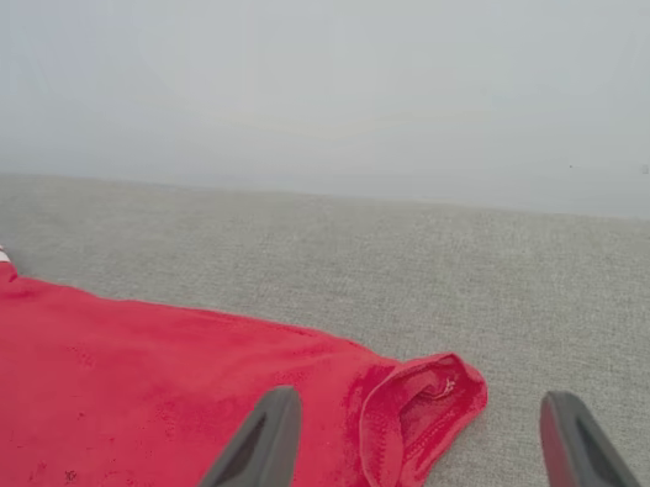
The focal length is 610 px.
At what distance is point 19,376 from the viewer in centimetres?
31.1

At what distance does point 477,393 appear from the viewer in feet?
0.845

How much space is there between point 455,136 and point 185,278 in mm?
297

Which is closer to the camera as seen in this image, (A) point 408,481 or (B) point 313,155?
(A) point 408,481

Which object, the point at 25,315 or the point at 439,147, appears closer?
the point at 25,315

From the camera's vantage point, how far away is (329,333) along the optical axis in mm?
300

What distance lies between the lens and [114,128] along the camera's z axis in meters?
0.644

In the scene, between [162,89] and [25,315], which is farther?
[162,89]

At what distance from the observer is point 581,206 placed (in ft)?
1.840

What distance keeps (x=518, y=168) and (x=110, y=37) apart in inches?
15.12

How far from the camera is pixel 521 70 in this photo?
507 millimetres

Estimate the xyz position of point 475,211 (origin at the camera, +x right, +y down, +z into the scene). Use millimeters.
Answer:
(104, -22, 419)

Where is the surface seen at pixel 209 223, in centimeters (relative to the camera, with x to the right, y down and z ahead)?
(-7.6, -1.2, 42.4)

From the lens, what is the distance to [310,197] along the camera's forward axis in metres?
0.450

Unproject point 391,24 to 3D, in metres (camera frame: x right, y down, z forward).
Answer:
(0.056, -0.179, 0.514)

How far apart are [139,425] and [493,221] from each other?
250mm

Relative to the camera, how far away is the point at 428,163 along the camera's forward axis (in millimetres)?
576

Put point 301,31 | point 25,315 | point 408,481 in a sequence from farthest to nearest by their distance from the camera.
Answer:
1. point 301,31
2. point 25,315
3. point 408,481

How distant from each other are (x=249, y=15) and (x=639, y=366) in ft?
1.388

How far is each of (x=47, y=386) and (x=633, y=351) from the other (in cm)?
28.5

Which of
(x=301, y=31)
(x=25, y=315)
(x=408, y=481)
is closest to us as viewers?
(x=408, y=481)

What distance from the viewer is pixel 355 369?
0.266 metres

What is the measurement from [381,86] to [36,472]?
1.326 ft
